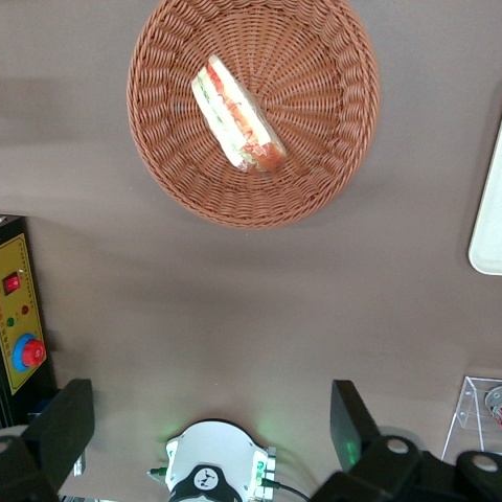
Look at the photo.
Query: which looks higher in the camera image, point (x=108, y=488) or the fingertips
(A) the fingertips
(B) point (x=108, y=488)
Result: A
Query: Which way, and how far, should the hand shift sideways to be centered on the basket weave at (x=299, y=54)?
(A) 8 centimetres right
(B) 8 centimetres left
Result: A
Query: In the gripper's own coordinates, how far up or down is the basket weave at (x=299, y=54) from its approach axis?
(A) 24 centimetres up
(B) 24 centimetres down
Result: A
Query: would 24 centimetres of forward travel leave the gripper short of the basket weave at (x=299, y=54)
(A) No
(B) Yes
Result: B
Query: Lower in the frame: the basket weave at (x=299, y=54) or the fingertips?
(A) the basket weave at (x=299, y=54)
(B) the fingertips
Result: B
